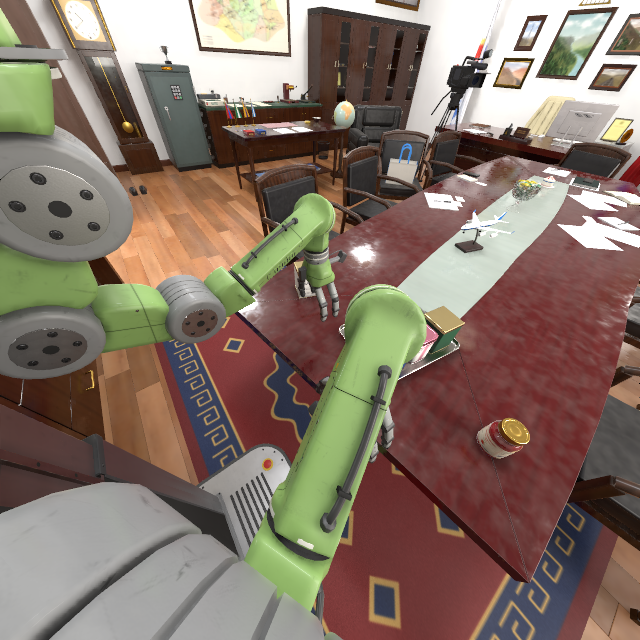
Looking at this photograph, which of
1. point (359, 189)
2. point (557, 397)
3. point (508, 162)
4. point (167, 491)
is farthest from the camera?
point (508, 162)

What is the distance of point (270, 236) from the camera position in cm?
45.5

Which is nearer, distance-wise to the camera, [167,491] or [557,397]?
[167,491]

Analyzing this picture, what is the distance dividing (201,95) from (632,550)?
21.307 ft

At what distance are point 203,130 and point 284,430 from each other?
500.5cm

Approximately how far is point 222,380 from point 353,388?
60.36 inches

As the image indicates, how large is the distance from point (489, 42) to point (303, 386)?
7491 millimetres

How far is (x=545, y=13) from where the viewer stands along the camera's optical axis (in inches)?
158.66

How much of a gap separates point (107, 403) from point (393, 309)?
6.129ft

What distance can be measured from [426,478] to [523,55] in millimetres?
7386

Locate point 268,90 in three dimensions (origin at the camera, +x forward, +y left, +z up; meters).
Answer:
(4.671, 1.007, 4.486)

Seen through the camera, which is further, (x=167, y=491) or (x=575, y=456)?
(x=575, y=456)

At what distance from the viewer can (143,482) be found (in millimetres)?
463

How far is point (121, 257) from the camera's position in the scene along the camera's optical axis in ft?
8.00

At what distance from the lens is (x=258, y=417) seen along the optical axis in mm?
1405

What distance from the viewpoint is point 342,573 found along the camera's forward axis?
0.99 metres

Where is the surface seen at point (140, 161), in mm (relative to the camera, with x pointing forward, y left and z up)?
(4004, 3007, 2655)

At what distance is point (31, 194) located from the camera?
20.2 centimetres

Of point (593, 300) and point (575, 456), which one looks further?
point (593, 300)

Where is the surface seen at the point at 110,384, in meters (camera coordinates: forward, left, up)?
(1.508, 1.322, -0.407)

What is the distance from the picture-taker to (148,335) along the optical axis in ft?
1.21

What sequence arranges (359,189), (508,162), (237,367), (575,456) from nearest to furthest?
(575,456), (237,367), (359,189), (508,162)

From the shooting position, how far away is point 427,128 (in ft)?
20.31
